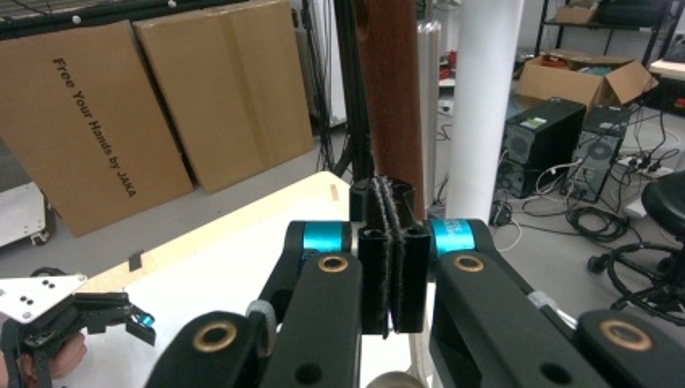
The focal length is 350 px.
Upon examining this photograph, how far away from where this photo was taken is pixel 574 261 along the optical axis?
1.349m

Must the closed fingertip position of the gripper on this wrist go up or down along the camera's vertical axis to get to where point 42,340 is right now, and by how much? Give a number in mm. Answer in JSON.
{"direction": "down", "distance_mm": 143}

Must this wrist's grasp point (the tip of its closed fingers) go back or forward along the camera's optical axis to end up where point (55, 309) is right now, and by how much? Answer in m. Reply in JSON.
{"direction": "forward", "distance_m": 0.246}

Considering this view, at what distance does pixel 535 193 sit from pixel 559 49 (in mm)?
1738

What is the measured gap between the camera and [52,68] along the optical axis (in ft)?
4.858

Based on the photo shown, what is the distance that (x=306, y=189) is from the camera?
0.799 meters

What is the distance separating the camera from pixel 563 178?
5.320 ft

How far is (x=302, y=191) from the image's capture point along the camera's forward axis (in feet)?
2.610

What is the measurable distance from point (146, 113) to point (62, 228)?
2.654 ft

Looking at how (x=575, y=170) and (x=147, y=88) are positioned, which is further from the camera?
(x=147, y=88)

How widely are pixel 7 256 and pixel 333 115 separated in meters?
1.913

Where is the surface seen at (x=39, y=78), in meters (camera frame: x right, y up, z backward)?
(-1.279, 0.483, -1.470)

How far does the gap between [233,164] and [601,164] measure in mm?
1824

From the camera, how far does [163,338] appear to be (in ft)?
1.626

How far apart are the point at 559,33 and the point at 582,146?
70.90 inches

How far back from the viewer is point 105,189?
1.791 m

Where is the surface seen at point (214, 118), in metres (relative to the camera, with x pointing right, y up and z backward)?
(-0.686, 0.395, -1.865)

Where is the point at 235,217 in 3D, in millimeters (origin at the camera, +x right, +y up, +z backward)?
(-227, -51, -739)

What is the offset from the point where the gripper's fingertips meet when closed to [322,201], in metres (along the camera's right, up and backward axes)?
(-0.052, -0.011, -0.625)

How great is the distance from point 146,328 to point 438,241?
43.0 centimetres

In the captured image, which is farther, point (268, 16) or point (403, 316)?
point (268, 16)

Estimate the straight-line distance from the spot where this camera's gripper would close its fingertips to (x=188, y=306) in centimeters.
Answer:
52.1

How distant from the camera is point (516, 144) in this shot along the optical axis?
1.590m

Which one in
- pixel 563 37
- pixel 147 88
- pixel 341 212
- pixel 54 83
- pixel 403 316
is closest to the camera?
pixel 403 316

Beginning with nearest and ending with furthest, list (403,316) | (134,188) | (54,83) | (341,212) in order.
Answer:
(403,316) → (341,212) → (54,83) → (134,188)

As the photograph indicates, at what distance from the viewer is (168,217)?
6.162ft

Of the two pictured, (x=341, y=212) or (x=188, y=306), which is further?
(x=341, y=212)
